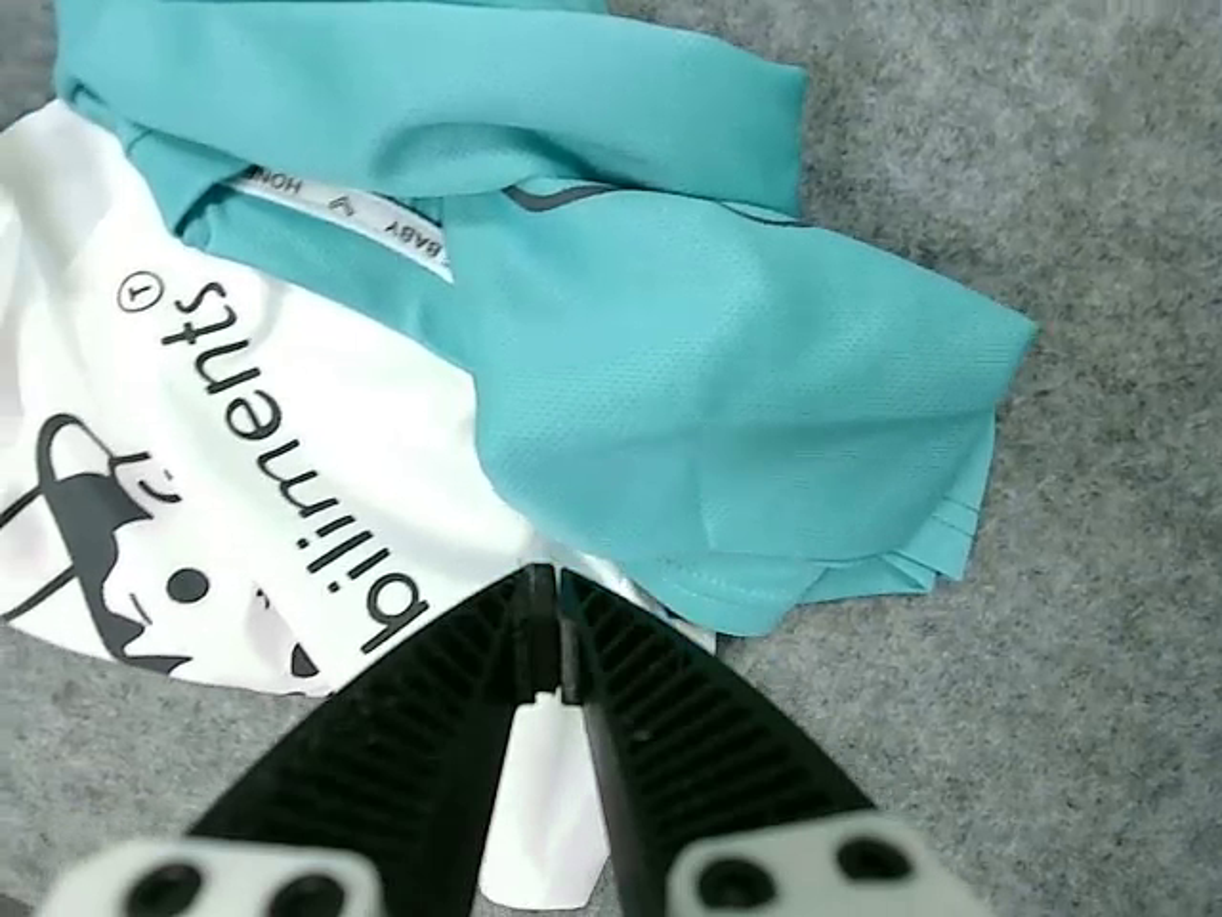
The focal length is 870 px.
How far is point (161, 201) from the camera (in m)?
0.195
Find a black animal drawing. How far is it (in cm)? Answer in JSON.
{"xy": [88, 545], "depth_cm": 21.0}
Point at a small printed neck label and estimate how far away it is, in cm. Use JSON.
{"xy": [356, 207], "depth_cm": 20.2}
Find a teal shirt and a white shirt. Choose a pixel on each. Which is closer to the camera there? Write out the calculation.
Teal shirt: at (724, 383), depth: about 17.7 cm
White shirt: at (96, 237), depth: about 21.7 cm
Depths: 17.7 < 21.7
Closer to the camera: teal shirt
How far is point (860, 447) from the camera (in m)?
0.189
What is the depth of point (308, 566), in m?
0.198
